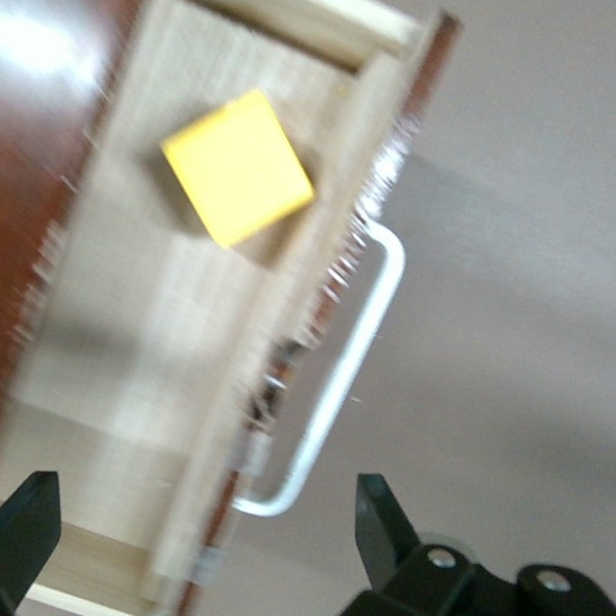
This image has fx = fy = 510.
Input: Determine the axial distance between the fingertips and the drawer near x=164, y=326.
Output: 0.130 m.
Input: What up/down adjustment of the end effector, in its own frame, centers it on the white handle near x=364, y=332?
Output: Up: 0.039 m.
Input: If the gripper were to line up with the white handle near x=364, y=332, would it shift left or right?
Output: Right.
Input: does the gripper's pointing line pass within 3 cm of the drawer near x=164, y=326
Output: No.
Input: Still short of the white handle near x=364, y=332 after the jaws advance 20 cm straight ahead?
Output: No.
